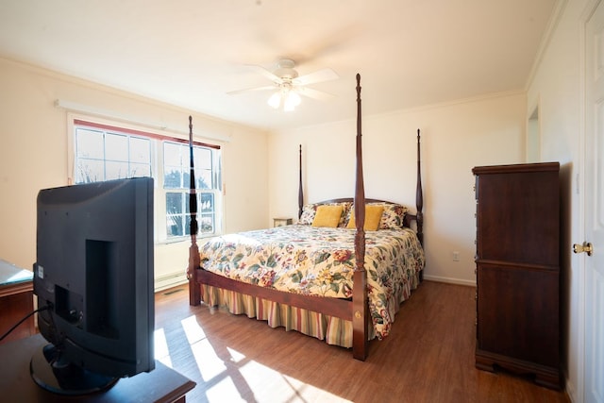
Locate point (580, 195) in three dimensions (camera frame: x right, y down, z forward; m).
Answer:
(1.45, -0.03, 1.48)

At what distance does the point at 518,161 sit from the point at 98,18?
4.19 m

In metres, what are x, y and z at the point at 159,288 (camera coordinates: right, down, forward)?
(-1.75, 1.07, 3.52)

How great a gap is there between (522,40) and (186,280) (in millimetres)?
4324

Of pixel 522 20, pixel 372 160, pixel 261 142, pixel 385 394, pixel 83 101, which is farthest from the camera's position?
pixel 261 142

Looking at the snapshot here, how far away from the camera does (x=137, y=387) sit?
68 centimetres

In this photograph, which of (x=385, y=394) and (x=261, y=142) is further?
(x=261, y=142)

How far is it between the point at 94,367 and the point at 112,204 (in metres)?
0.37

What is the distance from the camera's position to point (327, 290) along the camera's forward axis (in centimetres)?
214

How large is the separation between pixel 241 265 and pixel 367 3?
7.37ft

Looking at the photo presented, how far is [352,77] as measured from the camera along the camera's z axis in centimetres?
286

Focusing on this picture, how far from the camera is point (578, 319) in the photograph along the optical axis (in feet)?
4.93

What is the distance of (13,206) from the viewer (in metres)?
2.50

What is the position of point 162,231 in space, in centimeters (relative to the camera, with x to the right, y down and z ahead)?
(-179, 39, 365)

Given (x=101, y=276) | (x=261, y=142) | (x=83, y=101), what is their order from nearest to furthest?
(x=101, y=276) → (x=83, y=101) → (x=261, y=142)

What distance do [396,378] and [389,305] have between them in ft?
1.80

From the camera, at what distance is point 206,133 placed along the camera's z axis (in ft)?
13.3

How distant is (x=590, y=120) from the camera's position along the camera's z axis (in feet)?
4.48

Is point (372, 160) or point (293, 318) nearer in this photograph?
point (293, 318)

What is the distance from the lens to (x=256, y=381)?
179 centimetres

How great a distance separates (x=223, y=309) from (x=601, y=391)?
2.70m

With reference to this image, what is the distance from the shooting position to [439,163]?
373 centimetres

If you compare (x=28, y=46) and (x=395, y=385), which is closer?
(x=395, y=385)
